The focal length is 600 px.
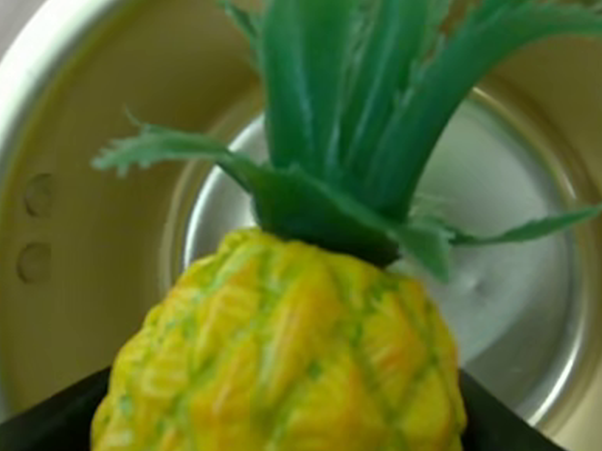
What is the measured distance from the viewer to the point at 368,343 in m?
0.082

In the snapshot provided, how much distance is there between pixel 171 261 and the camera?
0.186 metres

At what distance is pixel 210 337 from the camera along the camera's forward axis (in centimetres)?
8.2

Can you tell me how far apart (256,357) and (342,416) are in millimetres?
13

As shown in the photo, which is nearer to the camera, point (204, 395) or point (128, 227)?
point (204, 395)

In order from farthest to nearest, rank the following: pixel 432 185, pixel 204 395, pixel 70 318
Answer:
pixel 432 185, pixel 70 318, pixel 204 395

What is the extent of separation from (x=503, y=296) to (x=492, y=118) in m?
0.051

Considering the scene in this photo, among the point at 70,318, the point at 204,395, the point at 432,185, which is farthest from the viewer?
the point at 432,185

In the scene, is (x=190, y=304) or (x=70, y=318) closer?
(x=190, y=304)

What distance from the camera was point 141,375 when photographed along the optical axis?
85 mm

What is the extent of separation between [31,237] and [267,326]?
8.1 centimetres

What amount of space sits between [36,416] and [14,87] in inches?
2.59

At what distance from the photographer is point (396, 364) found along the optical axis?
8.2 cm

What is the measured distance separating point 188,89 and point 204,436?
0.096 m

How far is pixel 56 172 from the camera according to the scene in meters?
0.138

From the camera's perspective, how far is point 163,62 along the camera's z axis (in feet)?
0.450

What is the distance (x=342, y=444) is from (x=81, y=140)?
0.313ft

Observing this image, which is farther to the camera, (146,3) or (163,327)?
(146,3)

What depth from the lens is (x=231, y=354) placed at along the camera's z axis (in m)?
0.079

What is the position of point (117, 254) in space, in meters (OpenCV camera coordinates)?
(-0.049, 0.008, 0.167)

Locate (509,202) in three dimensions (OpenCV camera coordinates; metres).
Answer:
(0.060, -0.007, 0.167)

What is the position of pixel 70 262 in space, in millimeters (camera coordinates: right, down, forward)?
(-56, 9, 151)

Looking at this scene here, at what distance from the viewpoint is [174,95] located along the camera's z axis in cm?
14.8
